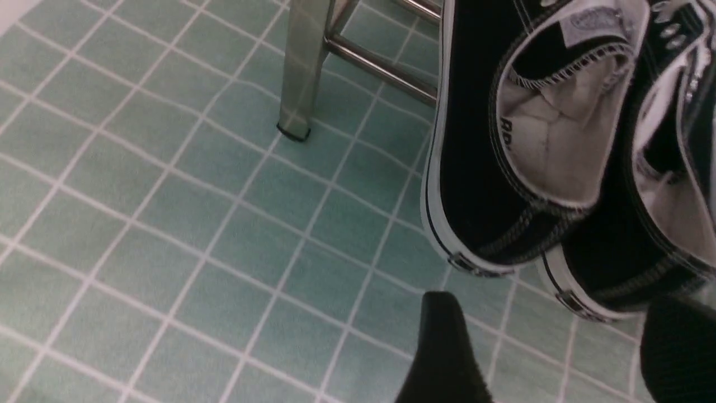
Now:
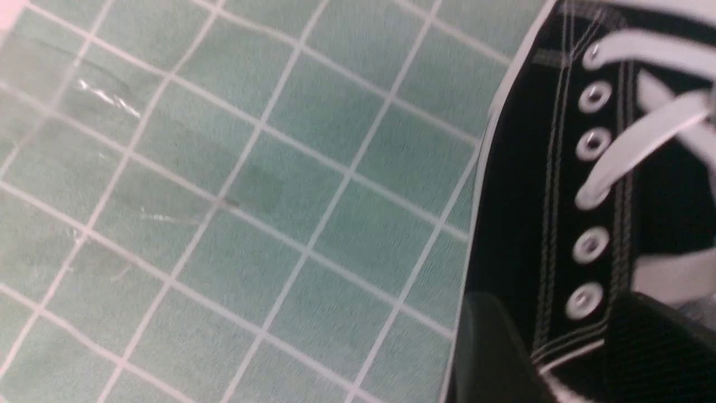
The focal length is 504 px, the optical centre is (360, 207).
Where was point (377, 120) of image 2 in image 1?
[163, 329]
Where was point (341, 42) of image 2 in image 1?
[135, 263]
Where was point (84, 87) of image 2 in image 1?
out of view
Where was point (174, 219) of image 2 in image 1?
out of view
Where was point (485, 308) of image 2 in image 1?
on the gripper
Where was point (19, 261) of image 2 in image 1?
out of view
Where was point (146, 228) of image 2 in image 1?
out of view
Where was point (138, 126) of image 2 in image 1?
out of view
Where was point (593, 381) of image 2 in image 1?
on the gripper
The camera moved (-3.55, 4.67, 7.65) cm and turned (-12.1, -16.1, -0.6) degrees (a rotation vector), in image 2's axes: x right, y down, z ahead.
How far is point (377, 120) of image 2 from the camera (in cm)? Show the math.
In image 1: (163, 329)
Lens distortion: small
With the camera's turn undone = (163, 329) rotated by (12.1, 16.1, 0.6) degrees = (317, 214)
Disparity in y = 214 - 120 = 94 px
Pixels from centre = 214 - 207 = 7 px
Depth = (focal length × move down - pixels from centre × move ahead) / disparity = (504 × 4.67 - 7 × 7.65) / 94 = (2353.68 - 53.55) / 94 = 2300.13 / 94 = 24.5 cm
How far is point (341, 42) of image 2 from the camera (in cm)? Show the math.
In image 1: (135, 263)
Lens distortion: small
With the camera's turn undone = (135, 263) rotated by (12.1, 16.1, 0.6) degrees = (290, 154)
Disparity in y = 154 - 42 = 112 px
Pixels from centre = 154 - 207 = -53 px
Depth = (focal length × move down - pixels from centre × move ahead) / disparity = (504 × 4.67 - (-53) × 7.65) / 112 = (2353.68 - (-405.45)) / 112 = 2759.13 / 112 = 24.6 cm
